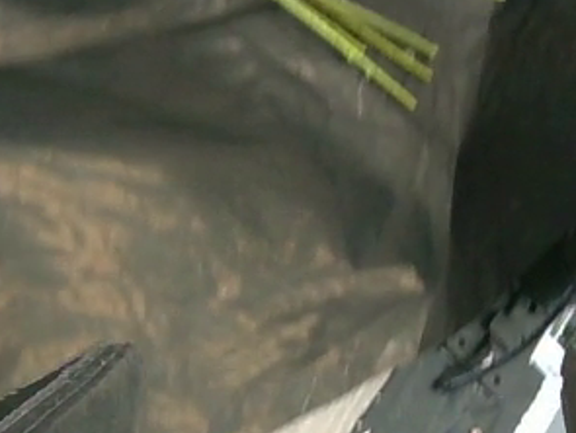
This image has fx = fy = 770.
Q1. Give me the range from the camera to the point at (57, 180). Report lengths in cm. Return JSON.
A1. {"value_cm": 43.0}

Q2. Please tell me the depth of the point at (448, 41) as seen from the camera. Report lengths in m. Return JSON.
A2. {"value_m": 0.569}

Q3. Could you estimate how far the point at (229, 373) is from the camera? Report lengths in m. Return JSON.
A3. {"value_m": 0.450}

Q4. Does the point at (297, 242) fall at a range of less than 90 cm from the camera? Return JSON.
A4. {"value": true}

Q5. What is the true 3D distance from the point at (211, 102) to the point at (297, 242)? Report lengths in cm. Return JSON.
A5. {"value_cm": 10.0}

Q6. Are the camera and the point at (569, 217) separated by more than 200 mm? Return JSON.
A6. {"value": true}

